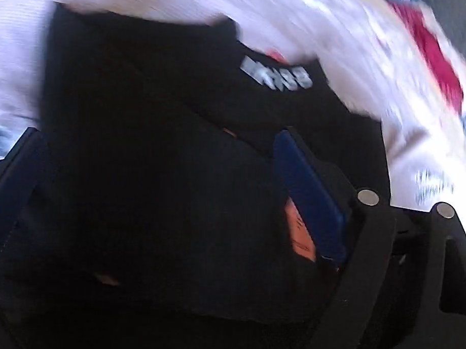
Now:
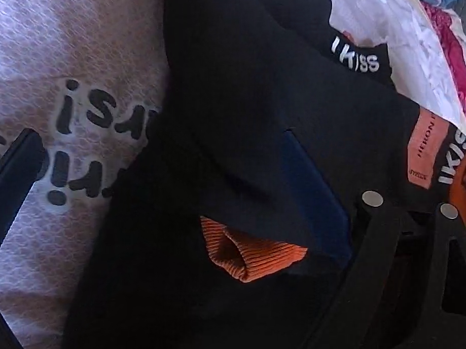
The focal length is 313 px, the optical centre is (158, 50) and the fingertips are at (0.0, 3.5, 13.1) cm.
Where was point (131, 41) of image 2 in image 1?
[20, 87]
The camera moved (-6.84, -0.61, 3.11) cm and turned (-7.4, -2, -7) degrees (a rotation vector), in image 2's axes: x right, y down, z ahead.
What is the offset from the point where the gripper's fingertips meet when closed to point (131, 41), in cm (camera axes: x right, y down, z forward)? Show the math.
In image 1: (20, 87)
Lens distortion: too large to triangulate
Depth ≈ 16.0 cm
Right of the camera = (x - centre x) · depth / focal length = (131 - 158) · 16.0 / 313 = -1.4 cm
Down from the camera = (y - centre y) · depth / focal length = (41 - 50) · 16.0 / 313 = -0.5 cm
Offset = (right, down, depth) - fingertips = (-1.4, -0.5, 16.0) - (0.0, 3.5, 13.1) = (-1.4, -4.0, 2.9) cm
Is that point where the fingertips would close? no
